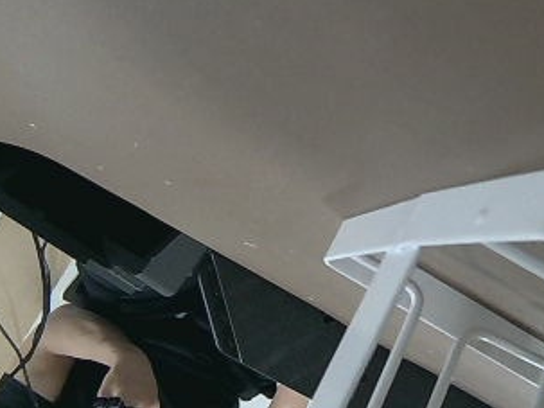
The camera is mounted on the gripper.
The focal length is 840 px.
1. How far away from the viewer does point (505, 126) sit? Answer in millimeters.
The camera is 138 millimeters from point (505, 126).
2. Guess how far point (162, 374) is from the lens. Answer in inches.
59.5 inches, roughly.
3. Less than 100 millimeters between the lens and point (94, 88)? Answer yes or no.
no
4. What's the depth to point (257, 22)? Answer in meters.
Estimated at 0.153 meters.
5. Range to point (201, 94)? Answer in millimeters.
Estimated at 211 millimeters.
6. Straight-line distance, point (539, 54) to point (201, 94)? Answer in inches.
4.4 inches or so.
